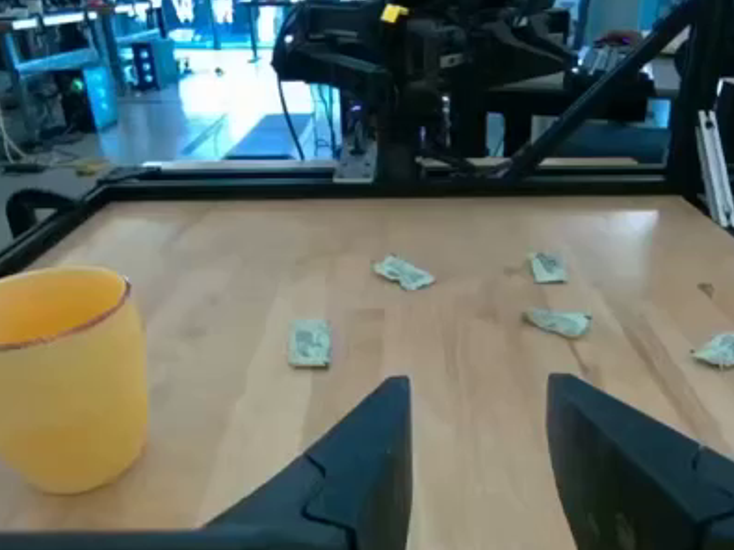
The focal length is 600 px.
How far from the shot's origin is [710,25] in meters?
0.644

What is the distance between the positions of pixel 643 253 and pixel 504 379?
0.267 meters

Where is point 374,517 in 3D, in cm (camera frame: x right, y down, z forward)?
(0.1, 2.7, 6.8)

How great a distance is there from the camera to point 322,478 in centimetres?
6.8

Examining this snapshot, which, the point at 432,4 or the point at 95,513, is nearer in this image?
the point at 95,513

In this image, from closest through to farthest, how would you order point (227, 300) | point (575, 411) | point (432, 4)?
point (575, 411), point (227, 300), point (432, 4)

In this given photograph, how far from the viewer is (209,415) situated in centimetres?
38.6

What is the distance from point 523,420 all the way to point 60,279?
0.916 feet

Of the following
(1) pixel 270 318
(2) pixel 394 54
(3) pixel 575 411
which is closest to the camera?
(3) pixel 575 411

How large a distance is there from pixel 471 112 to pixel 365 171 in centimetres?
33.4

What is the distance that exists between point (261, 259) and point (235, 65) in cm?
496.4

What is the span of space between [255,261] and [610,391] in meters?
0.354

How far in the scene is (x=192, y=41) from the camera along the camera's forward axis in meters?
4.769

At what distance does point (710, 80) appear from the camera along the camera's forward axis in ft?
2.188

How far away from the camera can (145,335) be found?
479 mm

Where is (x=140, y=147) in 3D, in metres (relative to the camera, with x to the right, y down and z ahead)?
(-1.295, -0.730, 3.598)

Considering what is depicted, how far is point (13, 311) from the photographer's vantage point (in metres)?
0.333

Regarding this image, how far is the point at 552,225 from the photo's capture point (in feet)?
2.134

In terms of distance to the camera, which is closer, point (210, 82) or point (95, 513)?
point (95, 513)

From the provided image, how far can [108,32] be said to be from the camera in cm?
459.9

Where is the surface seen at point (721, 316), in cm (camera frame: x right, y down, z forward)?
(28.8, 3.4, 46.3)

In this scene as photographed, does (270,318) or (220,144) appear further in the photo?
(220,144)

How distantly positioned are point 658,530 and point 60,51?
209.68 inches
